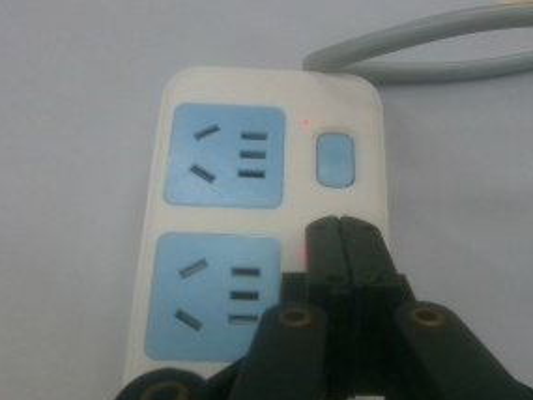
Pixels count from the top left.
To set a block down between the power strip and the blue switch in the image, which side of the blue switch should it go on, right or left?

left

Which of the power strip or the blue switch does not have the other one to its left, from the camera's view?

the power strip

